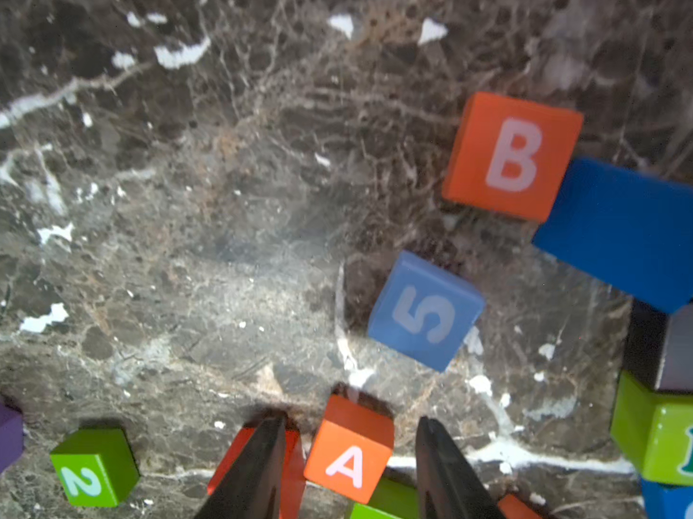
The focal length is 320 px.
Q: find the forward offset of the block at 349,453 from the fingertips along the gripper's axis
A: About 1.8 centimeters.
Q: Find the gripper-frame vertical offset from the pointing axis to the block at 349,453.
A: 3.9 centimeters down.
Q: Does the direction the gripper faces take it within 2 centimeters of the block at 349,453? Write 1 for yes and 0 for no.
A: 0
